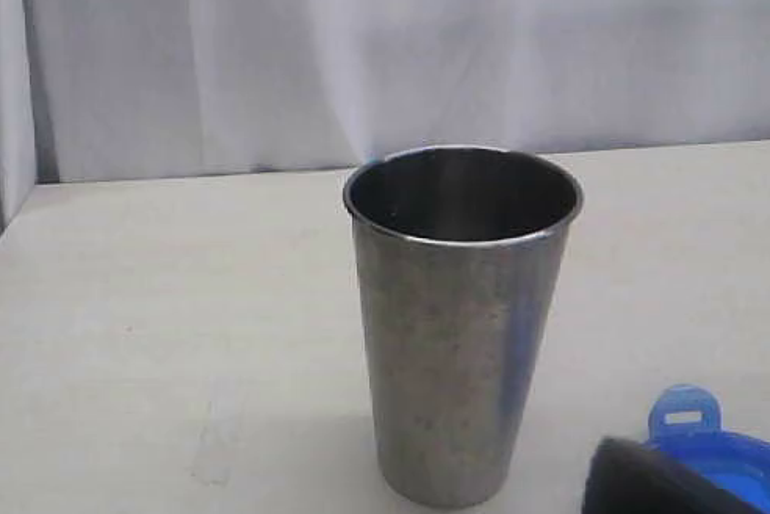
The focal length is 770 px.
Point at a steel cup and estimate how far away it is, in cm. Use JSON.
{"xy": [462, 326], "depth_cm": 28.3}
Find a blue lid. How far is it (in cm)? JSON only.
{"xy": [723, 453], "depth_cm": 36.3}
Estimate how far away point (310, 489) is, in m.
0.366
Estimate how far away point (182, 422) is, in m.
0.414
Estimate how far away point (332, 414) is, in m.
0.409
